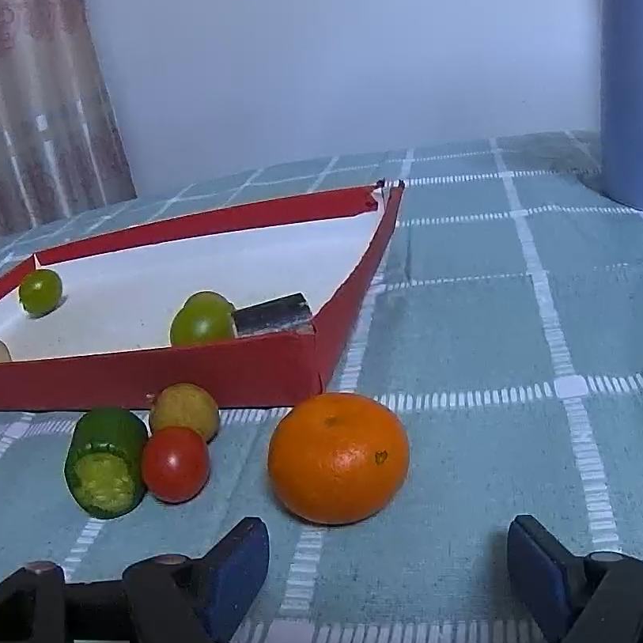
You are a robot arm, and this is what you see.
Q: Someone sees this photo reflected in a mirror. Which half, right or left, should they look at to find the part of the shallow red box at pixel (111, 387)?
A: right
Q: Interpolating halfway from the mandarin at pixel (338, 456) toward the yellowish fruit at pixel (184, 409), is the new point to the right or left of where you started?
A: left
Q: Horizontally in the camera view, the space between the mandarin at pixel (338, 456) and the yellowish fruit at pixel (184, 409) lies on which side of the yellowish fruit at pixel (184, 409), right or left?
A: right
